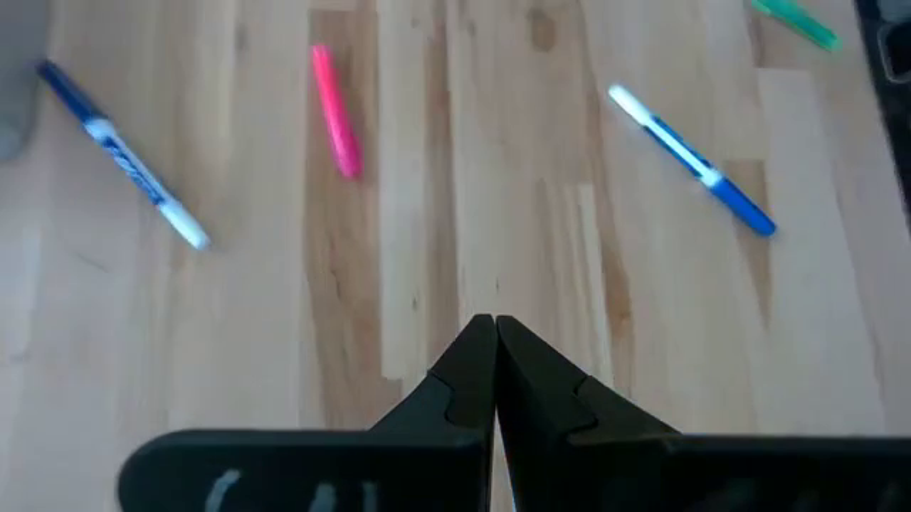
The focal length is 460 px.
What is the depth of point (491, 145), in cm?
28.7
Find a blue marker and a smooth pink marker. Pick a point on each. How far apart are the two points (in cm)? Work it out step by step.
Blue marker: pixel (722, 187), depth ≈ 29.2 cm
Smooth pink marker: pixel (346, 150), depth ≈ 26.6 cm
Difference across the image ≈ 23.4 cm
Depth difference = 29.2 − 26.6 = 2.6 cm
Straight-line distance = √(difference across the image² + depth difference²) = √(23.4² + 2.6²) = 23.5 cm
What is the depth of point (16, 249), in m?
0.239
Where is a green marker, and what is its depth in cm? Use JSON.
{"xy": [817, 30], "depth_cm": 33.6}
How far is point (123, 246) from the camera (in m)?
0.246
